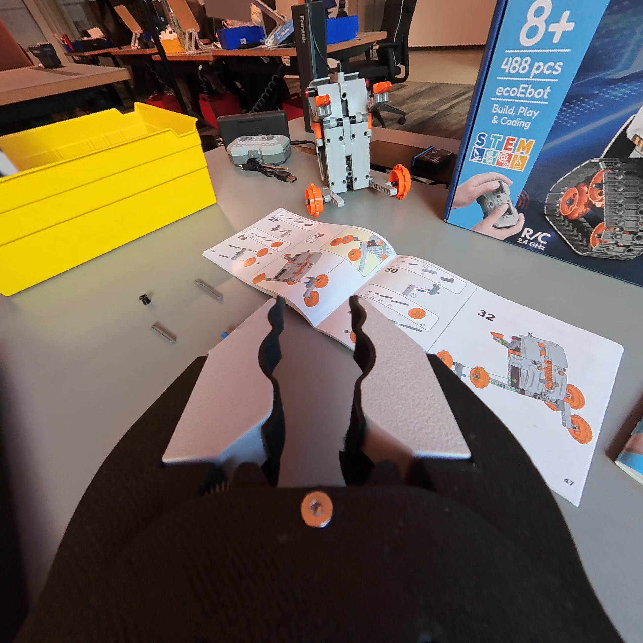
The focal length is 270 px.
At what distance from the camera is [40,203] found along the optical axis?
0.27m

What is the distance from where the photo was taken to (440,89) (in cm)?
357.8

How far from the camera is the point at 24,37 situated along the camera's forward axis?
14.985ft

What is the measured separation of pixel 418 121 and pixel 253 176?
3.18 metres

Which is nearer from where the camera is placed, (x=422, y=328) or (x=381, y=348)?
(x=381, y=348)

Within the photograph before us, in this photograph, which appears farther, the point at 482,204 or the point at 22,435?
the point at 482,204

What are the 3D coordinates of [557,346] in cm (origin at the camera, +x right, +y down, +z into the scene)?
(17.1, 1.8, 19.5)

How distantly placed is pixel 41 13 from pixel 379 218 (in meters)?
8.15

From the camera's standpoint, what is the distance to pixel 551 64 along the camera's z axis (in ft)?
0.61

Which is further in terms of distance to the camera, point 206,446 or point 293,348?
point 293,348

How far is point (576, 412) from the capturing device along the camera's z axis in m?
0.17

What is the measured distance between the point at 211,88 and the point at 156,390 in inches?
161.07

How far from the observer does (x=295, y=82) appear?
357.5cm

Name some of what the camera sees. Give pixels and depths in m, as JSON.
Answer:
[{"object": "grey remote controller", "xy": [259, 149], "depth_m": 0.454}, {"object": "grey tabletop", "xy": [86, 365], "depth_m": 0.226}, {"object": "open white instruction booklet", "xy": [400, 299], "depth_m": 0.233}, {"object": "small black connector", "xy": [145, 299], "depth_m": 0.265}, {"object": "tall blue printed box", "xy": [557, 139], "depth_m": 0.206}]

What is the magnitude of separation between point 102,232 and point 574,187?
18.63 inches

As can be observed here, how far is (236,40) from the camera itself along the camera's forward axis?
2.07 meters

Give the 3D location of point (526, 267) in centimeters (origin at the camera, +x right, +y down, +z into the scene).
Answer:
(19.2, -5.1, 25.2)

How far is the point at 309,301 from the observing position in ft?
0.76
